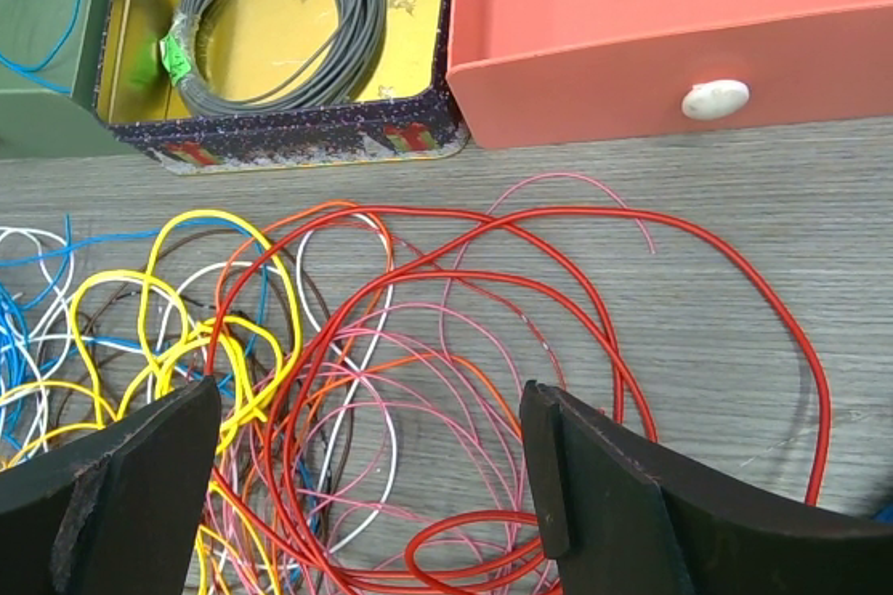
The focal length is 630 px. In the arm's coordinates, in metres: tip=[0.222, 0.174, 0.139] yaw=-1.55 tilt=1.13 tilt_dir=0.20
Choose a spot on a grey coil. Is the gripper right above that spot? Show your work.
Grey coil: at (367, 26)
Going straight down, the gripper lands at: (479, 430)
Offset right in the image ≈ -0.044 m
Offset up in the image ≈ 0.189 m
Image right, in the arm's axes = (cos(yaw), sin(yaw)) = (cos(-1.55), sin(-1.55)) = (0.021, -1.000)
Image up, in the arm's axes = (-sin(yaw), cos(yaw)) = (1.000, 0.021)
Move = offset right × image right + offset up × image up = -0.044 × (0.021, -1.000) + 0.189 × (1.000, 0.021) = (0.188, 0.048) m
New position = tip + move = (0.222, 0.174) + (0.188, 0.048) = (0.410, 0.222) m
Distance to move = √(0.188² + 0.048²) = 0.194 m
Lined up (within 0.02 m)? 0.194 ≥ 0.02, so no
